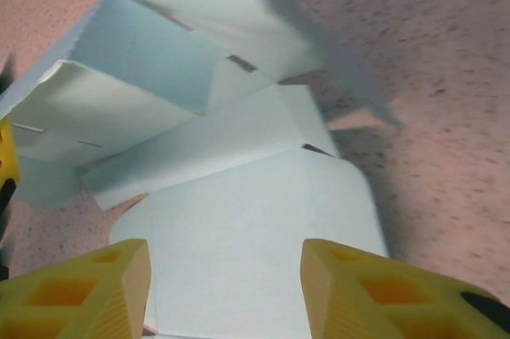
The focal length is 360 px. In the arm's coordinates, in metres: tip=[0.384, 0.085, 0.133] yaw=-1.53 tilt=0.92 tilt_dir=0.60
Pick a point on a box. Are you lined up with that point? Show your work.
Box: at (236, 211)
Where the gripper would land if lowered straight down: (357, 240)
Offset right in the picture ~ -0.075 m
Offset up in the picture ~ 0.017 m
Picture right, in the arm's axes = (cos(yaw), sin(yaw)) = (cos(-1.53), sin(-1.53)) = (0.041, -0.999)
Picture up, in the arm's axes = (-sin(yaw), cos(yaw)) = (0.999, 0.041)
Move = offset right * picture right + offset up * picture up = -0.075 * (0.041, -0.999) + 0.017 * (0.999, 0.041) = (0.014, 0.076) m
New position = tip + move = (0.384, 0.085) + (0.014, 0.076) = (0.398, 0.161) m
Length of the move = sqrt(0.014**2 + 0.076**2) = 0.077 m
Lined up (within 0.02 m)? 0.077 >= 0.02, so no
